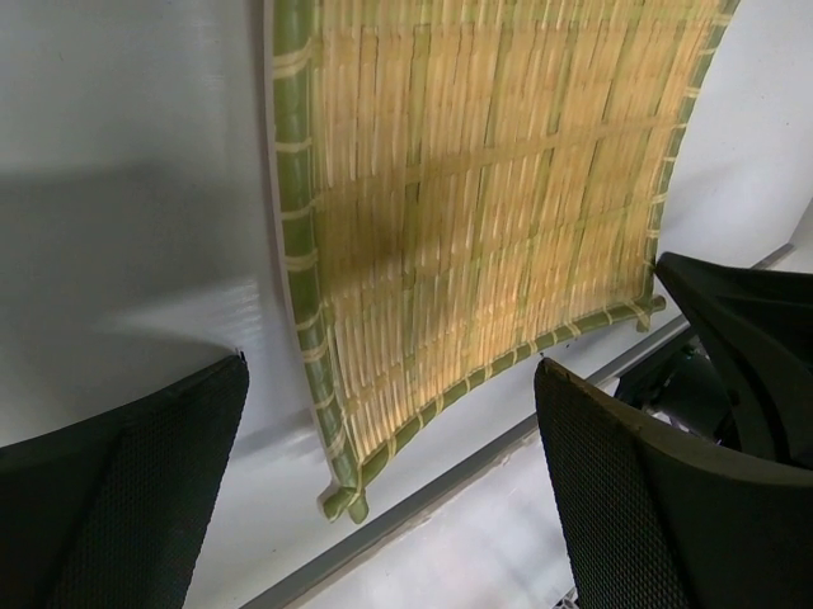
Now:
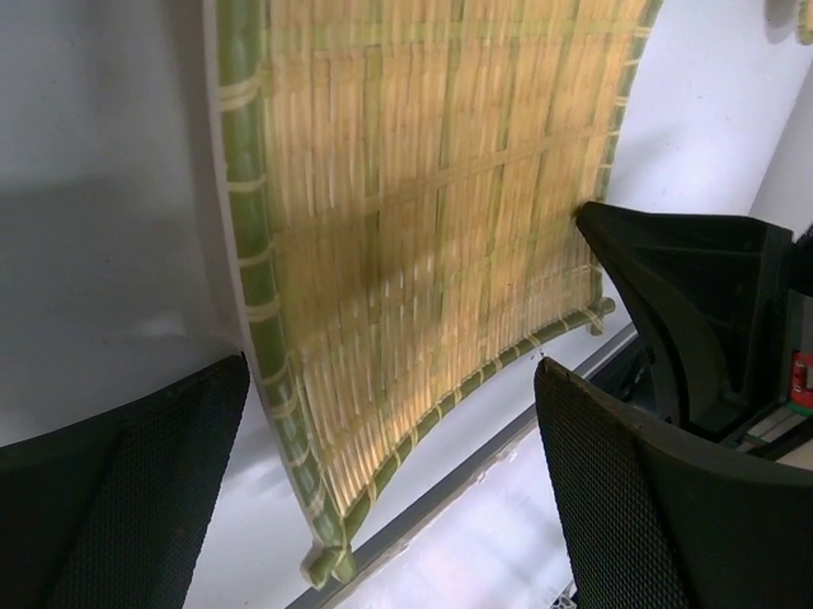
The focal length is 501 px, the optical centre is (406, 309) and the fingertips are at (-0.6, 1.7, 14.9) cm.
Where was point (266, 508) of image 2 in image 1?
[302, 472]
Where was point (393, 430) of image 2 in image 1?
[419, 394]
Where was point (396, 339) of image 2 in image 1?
[429, 307]
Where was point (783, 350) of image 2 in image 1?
out of view
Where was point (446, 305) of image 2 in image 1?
[483, 281]
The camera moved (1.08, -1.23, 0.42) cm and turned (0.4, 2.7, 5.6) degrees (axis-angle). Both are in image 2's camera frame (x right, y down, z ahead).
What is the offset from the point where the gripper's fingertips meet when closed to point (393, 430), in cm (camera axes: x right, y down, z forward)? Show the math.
Match in image 1: (419, 394)
Lens distortion: small
Corrected for the turn = (419, 394) rotated by (-0.4, -2.7, -5.6) degrees = (404, 397)
Disparity in y = 397 - 430 = -33 px
Pixels from centre = 397 - 309 = 88 px
Depth = (focal length × move down - pixels from centre × move ahead) / disparity = (501 × (-1.23) - 88 × 0.42) / (-33) = (-616.23 - 36.96) / (-33) = -653.19 / (-33) = 19.8 cm
Right of the camera = (x - centre x) × depth / focal length = (393 - 406) × 19.8 / 501 = -0.5 cm
Down from the camera = (y - centre y) × depth / focal length = (430 - 309) × 19.8 / 501 = 4.8 cm
Offset = (right, down, depth) - fingertips = (-0.5, 4.8, 19.8) - (-0.6, 1.7, 14.9) = (0.1, 3.1, 4.9) cm
Is that point where the fingertips would close? no
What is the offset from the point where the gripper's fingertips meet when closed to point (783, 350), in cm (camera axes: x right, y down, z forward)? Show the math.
Match in image 1: out of view, so can't triangulate
Depth by eye ≈ 16.5 cm
Right of the camera ≈ 12.6 cm
Down from the camera ≈ 1.4 cm
Offset = (right, down, depth) - fingertips = (12.6, 1.4, 16.5) - (-0.6, 1.7, 14.9) = (13.2, -0.3, 1.6) cm
Is that point where the fingertips would close? no
